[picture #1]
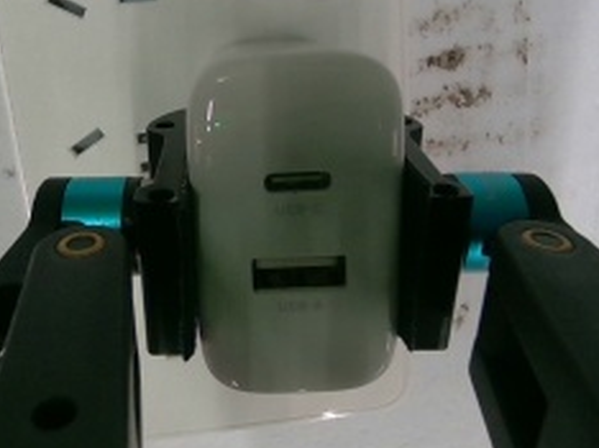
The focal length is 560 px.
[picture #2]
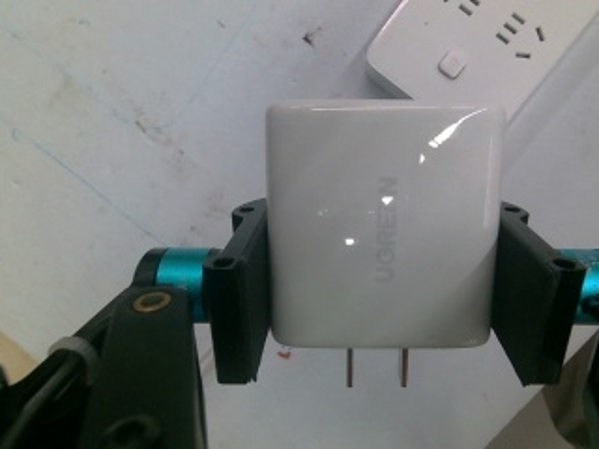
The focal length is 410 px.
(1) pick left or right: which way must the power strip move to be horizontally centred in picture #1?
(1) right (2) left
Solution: 1
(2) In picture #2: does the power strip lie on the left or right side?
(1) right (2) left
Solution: 1
